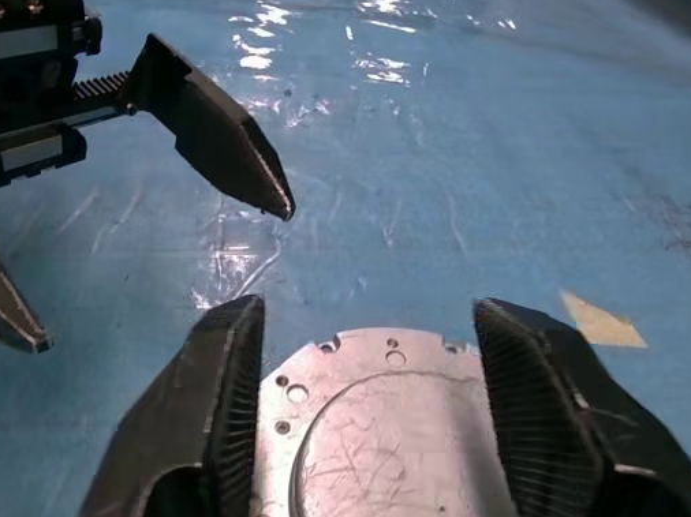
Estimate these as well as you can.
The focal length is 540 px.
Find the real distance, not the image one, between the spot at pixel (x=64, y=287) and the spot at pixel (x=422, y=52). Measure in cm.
31.7 centimeters.
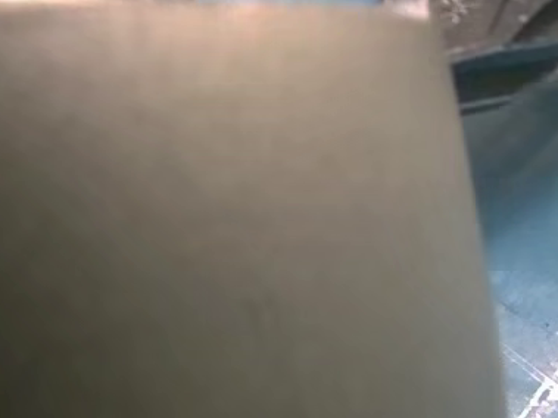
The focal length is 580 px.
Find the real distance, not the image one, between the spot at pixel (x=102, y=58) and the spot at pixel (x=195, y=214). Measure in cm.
2.5 centimeters.
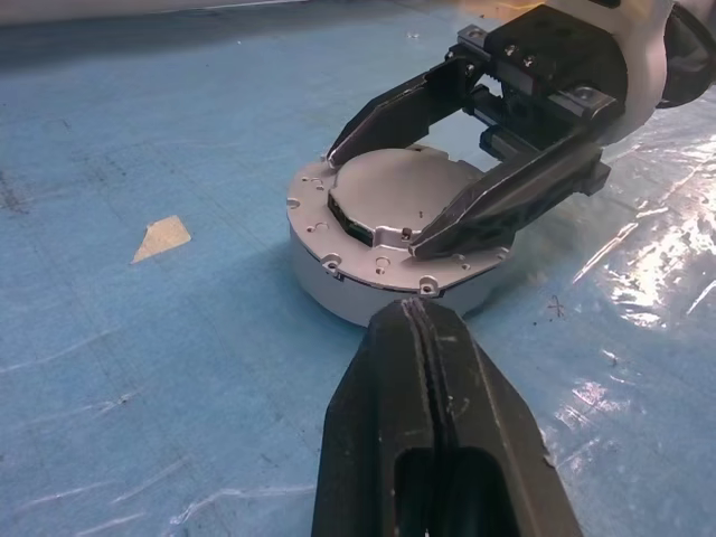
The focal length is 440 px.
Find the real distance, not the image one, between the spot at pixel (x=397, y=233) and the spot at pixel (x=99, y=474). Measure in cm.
12.4 centimeters.
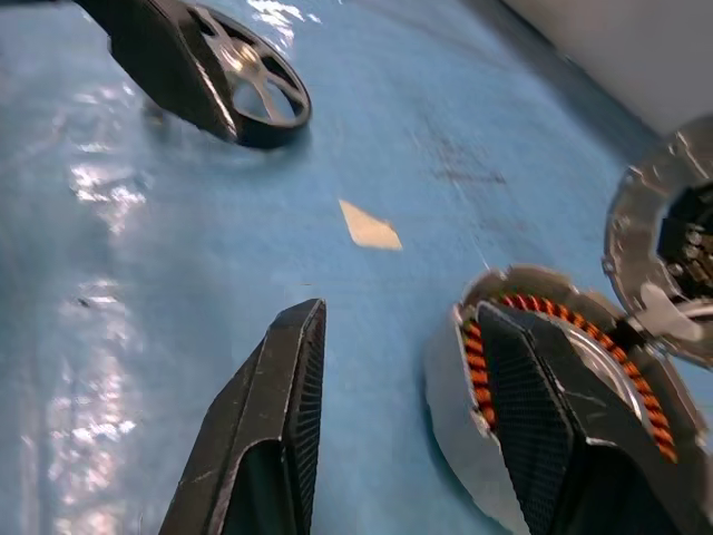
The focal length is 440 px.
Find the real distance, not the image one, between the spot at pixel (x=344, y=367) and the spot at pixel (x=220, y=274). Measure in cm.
5.7 centimeters.
